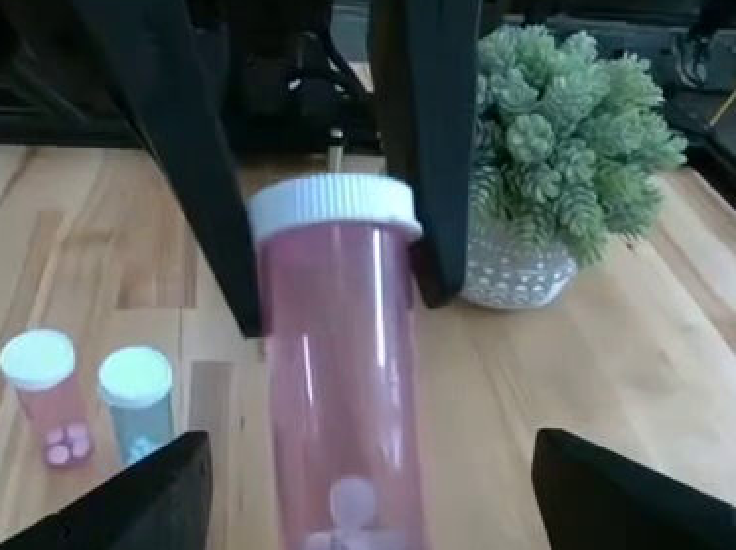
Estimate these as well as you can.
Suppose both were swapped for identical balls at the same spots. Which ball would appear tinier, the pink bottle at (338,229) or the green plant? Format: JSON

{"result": "the green plant"}

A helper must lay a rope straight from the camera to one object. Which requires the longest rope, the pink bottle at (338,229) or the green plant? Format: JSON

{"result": "the green plant"}

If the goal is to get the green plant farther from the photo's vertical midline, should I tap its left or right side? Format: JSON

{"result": "left"}

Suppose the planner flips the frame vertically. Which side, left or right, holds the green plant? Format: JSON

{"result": "right"}

